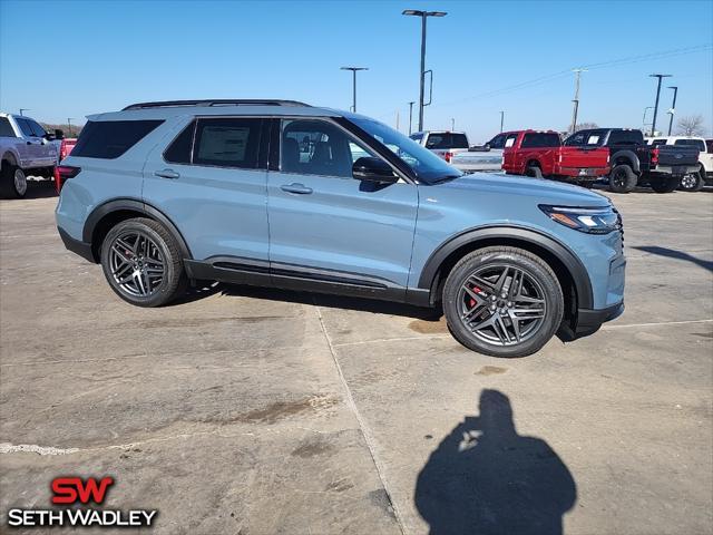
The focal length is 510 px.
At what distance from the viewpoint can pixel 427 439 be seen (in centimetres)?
270

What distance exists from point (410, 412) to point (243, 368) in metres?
1.23

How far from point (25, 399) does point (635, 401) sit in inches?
146

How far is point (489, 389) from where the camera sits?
3240mm

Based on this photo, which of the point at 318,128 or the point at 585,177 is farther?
the point at 585,177

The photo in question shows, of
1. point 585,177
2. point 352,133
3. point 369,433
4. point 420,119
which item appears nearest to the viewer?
point 369,433

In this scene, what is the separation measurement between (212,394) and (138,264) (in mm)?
1941

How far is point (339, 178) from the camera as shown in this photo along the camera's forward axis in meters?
3.87

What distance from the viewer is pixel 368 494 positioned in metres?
2.28

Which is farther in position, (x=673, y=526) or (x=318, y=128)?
(x=318, y=128)

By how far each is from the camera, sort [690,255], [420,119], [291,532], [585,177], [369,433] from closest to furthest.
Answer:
[291,532] < [369,433] < [690,255] < [585,177] < [420,119]

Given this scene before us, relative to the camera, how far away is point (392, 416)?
2.92m

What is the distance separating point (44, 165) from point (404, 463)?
1586cm

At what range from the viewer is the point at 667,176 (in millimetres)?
16812

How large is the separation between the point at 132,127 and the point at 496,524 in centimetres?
425

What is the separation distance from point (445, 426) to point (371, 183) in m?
1.82

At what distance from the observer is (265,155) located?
161 inches

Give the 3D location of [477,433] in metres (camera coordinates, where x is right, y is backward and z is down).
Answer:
(0.66, -2.78, 0.90)

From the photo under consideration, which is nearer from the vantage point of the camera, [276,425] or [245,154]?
[276,425]

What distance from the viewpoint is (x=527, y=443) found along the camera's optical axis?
2.68 metres

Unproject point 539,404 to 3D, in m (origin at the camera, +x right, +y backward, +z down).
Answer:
(1.11, -3.07, 0.82)

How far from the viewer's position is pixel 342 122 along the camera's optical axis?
4020 mm

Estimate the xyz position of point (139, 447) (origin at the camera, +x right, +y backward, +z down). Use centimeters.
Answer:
(-110, -259, 92)
